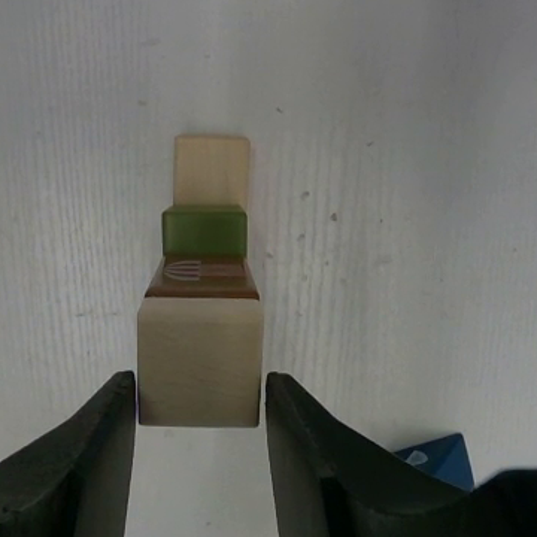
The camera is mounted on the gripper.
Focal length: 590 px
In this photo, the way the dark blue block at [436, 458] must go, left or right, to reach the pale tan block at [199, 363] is left.
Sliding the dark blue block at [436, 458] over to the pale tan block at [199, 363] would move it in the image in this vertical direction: up.
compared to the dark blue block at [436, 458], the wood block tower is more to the left in this shot.
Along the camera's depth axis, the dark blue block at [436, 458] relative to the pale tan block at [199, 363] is farther.
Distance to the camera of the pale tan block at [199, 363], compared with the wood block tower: closer.
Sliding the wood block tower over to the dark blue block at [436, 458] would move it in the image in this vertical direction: down.
